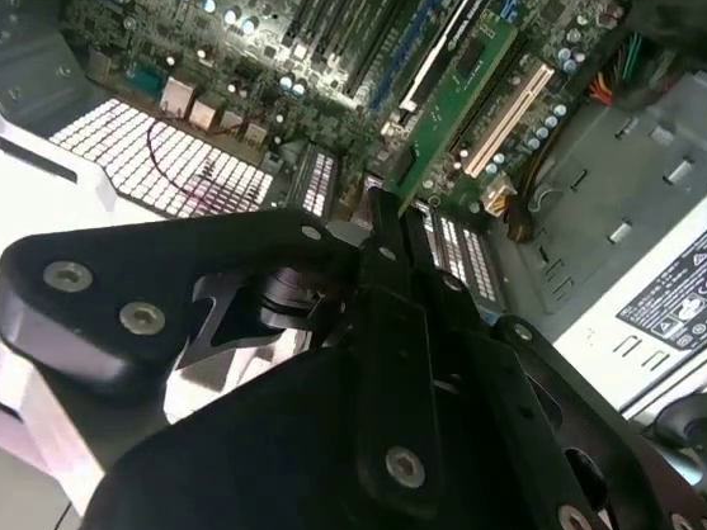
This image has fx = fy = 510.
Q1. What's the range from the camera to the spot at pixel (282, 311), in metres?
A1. 0.113

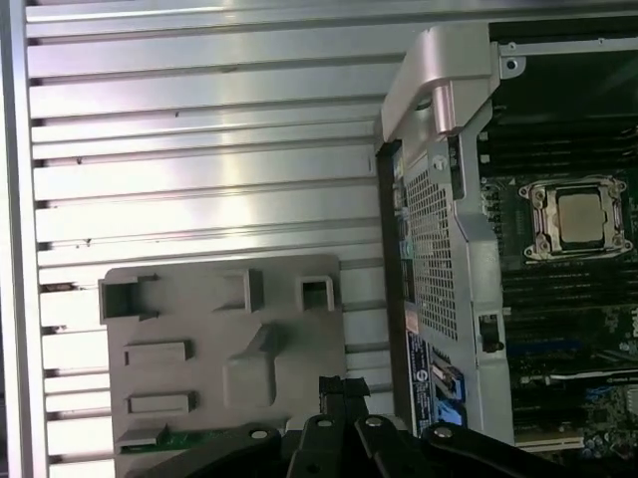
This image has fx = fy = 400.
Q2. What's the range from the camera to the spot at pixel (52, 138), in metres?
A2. 0.374

